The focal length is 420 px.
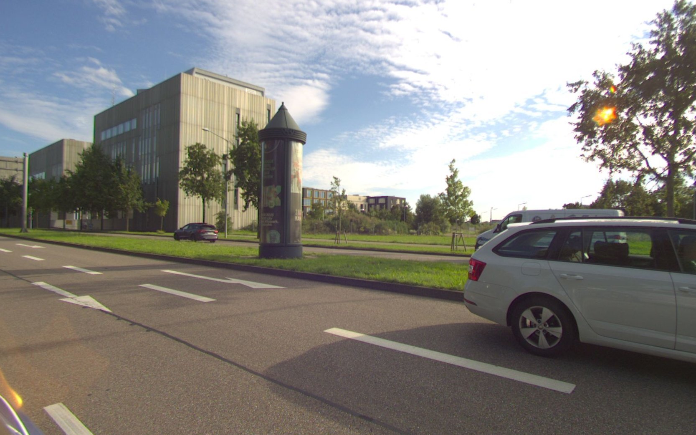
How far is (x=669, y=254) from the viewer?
3.85 m

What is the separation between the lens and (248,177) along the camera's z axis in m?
34.6

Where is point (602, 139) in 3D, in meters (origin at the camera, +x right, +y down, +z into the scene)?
(12.84, -3.82, 20.97)

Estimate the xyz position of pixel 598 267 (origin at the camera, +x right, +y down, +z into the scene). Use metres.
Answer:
(2.48, 0.48, 4.15)

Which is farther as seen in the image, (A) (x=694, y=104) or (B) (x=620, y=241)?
(A) (x=694, y=104)

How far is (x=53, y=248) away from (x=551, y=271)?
86.1 feet

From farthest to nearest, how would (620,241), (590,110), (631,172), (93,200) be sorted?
(93,200), (631,172), (590,110), (620,241)

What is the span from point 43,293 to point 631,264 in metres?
10.1

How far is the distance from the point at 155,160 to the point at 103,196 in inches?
432

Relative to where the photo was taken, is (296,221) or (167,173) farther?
(167,173)

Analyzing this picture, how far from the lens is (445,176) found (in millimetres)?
24260

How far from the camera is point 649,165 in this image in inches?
729

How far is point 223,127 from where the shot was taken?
67.8 meters

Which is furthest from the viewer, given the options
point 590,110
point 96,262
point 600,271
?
point 590,110

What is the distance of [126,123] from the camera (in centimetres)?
7608

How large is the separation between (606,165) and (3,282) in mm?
25014

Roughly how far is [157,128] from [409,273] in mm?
68338

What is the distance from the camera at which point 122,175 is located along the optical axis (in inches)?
2240

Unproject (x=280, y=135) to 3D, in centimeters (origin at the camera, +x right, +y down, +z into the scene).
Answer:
(-226, -266, 1396)

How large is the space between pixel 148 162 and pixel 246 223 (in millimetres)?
18986

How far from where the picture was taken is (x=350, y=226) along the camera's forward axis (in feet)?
228

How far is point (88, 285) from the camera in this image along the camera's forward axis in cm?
951
